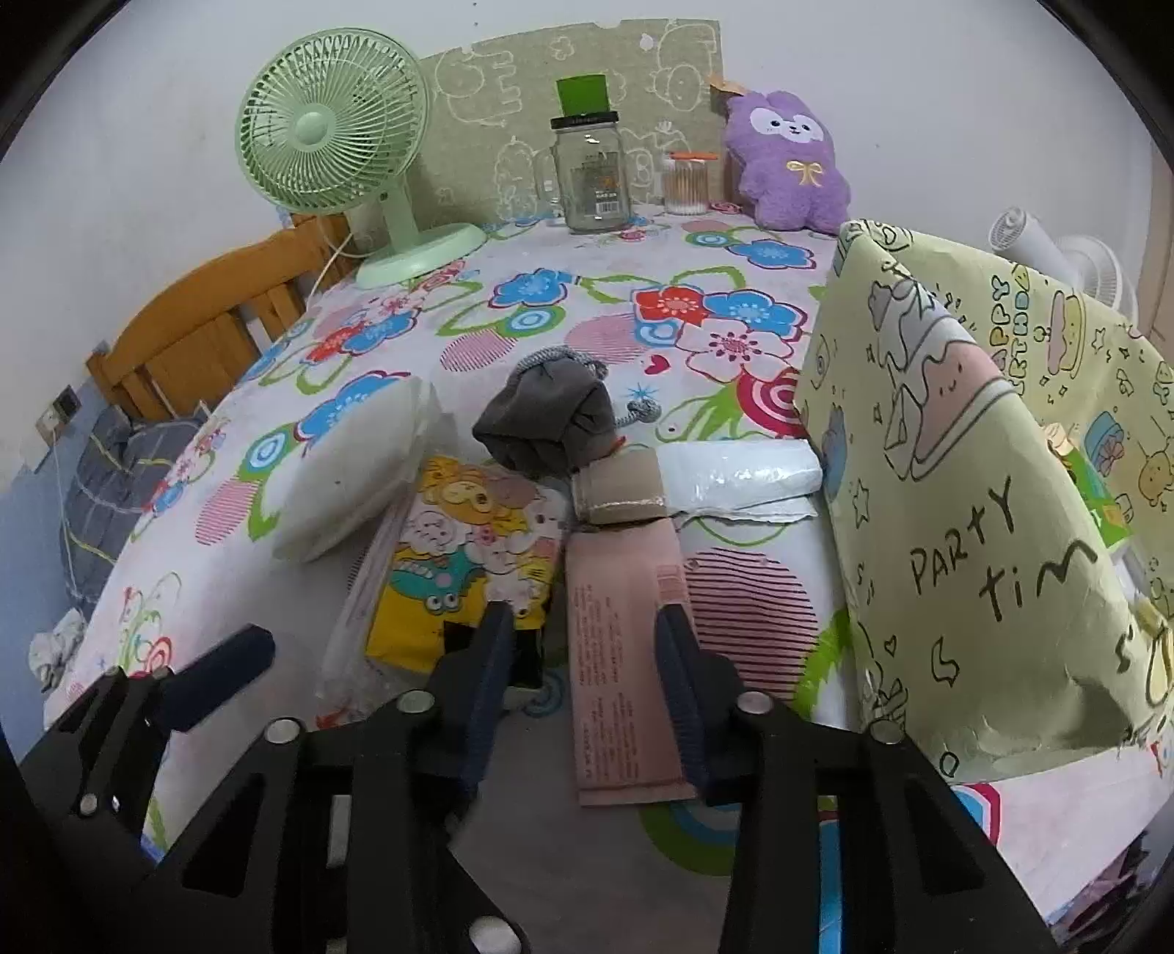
Q: If I'm facing the camera, should I look to my right or left of the green fan to find the white plastic pack at (742, 473)?
A: Left.
Q: If the green fan were put where the brown roll is and the brown roll where the green fan is, would the brown roll be moving away from the camera?
A: Yes.
Q: A shout from the camera bounces off each object. Which of the white plastic pack at (742, 473) or the green fan sends its echo back quicker?
A: The white plastic pack.
Q: If the robot kept only the right half of the image, would the green fan still be visible?
A: No.
